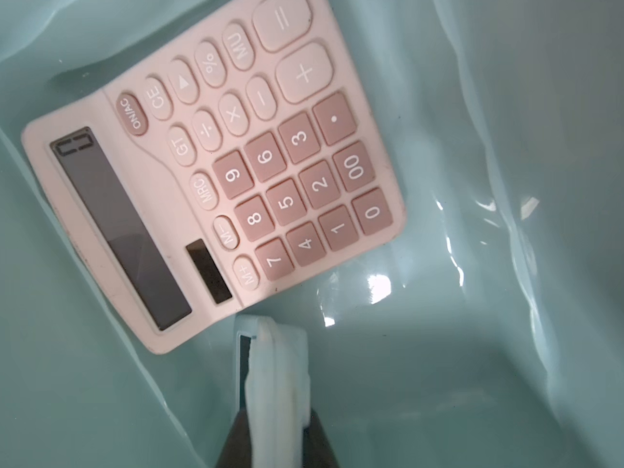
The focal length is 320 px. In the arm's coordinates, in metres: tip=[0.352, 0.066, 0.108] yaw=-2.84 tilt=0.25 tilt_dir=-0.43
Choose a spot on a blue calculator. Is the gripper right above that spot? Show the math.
Blue calculator: pixel (276, 367)
Going straight down, the gripper lands at: (312, 284)
Gap right in the picture ≈ 0.000 m
Gap up in the picture ≈ 0.026 m (measured parallel to the ground, though from here the point appears below the landing spot)
Picture right, in the arm's axes = (cos(yaw), sin(yaw)) = (cos(-2.84), sin(-2.84)) = (-0.955, -0.297)
Picture up, in the arm's axes = (-sin(yaw), cos(yaw)) = (0.297, -0.955)
Move = gap right × picture right + gap up × picture up = 0.000 × (-0.955, -0.297) + 0.026 × (0.297, -0.955) = (0.008, -0.025) m
Goal = tip + move = (0.352, 0.066) + (0.008, -0.025) = (0.360, 0.041) m
Distance to move = √(0.008² + (-0.025)²) = 0.026 m
Lined up (within 0.02 m)? 0.026 ≥ 0.02, so no
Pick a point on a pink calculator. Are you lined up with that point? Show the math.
Pink calculator: pixel (215, 166)
Going straight down, the gripper lands at: (312, 284)
Gap right in the picture ≈ -0.043 m
Gap up in the picture ≈ 0.064 m
Picture right, in the arm's axes = (cos(yaw), sin(yaw)) = (cos(-2.84), sin(-2.84)) = (-0.955, -0.297)
Picture up, in the arm's axes = (-sin(yaw), cos(yaw)) = (0.297, -0.955)
Move = gap right × picture right + gap up × picture up = -0.043 × (-0.955, -0.297) + 0.064 × (0.297, -0.955) = (0.060, -0.048) m
Goal = tip + move = (0.352, 0.066) + (0.060, -0.048) = (0.412, 0.018) m
Distance to move = √(0.060² + (-0.048)²) = 0.077 m
Lined up (within 0.02 m)? 0.077 ≥ 0.02, so no
